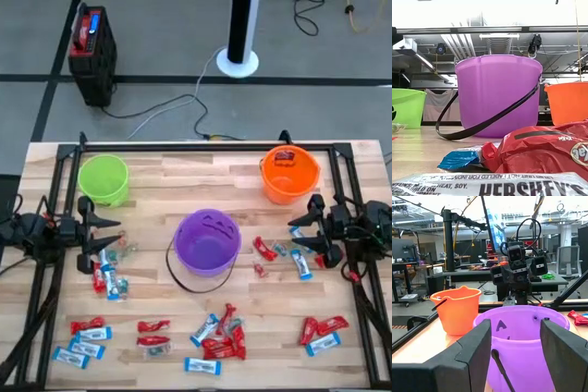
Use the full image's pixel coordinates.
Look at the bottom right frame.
What's the left-right separation from the fingertips to the purple bucket at (521, 343)?
-> right by 1.9 cm
What's the distance to the purple bucket at (521, 343) from the camera position?
A. 14.6 cm B. 24.9 cm
-> B. 24.9 cm
Measure how far the purple bucket at (521, 343) sits above or below the gripper's centerline in the wrist view.
A. up by 9.3 cm B. down by 9.3 cm
-> B. down by 9.3 cm
